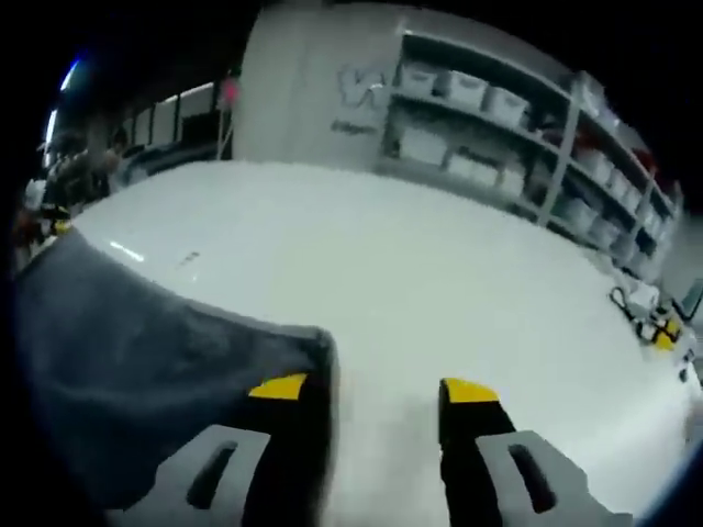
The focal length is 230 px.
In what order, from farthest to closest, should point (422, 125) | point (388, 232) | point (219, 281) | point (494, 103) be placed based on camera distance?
point (422, 125), point (494, 103), point (388, 232), point (219, 281)

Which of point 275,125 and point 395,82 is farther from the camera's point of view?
point 275,125

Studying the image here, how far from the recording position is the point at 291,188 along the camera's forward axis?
437 millimetres

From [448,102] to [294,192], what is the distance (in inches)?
66.60

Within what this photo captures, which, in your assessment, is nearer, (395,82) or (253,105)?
(395,82)

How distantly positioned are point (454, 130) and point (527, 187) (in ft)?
3.49

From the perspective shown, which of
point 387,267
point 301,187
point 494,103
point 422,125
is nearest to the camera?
point 387,267

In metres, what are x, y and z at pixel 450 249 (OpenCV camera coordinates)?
(0.118, -0.033, 0.307)

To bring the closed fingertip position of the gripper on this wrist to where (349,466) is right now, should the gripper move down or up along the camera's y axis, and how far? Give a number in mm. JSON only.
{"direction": "down", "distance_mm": 41}

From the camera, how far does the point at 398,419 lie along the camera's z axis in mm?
113

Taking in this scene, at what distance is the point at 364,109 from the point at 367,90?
23.7 centimetres

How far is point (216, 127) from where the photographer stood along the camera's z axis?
213.3 cm

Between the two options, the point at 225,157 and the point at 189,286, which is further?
the point at 225,157

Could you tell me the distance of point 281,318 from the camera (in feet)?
0.53

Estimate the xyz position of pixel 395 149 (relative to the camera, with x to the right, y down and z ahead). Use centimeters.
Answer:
(28.4, -116.6, 196.8)

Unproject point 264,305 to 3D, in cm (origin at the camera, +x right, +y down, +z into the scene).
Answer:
(-7.9, 2.5, 16.8)

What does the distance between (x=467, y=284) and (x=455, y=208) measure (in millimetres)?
334

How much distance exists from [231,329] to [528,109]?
291.8 centimetres

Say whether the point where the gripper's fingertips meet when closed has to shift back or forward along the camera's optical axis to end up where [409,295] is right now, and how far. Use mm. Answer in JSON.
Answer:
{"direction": "forward", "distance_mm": 81}

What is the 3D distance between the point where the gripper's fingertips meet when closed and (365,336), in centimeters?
3.8

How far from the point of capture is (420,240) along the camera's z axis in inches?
12.35

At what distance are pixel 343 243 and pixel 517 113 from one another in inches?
84.28

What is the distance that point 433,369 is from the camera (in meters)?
0.15

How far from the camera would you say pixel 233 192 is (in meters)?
0.38

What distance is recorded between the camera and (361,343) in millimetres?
157

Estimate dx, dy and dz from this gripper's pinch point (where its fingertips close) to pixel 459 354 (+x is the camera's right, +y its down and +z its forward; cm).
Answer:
(6.0, 0.6, 3.2)

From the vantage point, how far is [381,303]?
0.20m
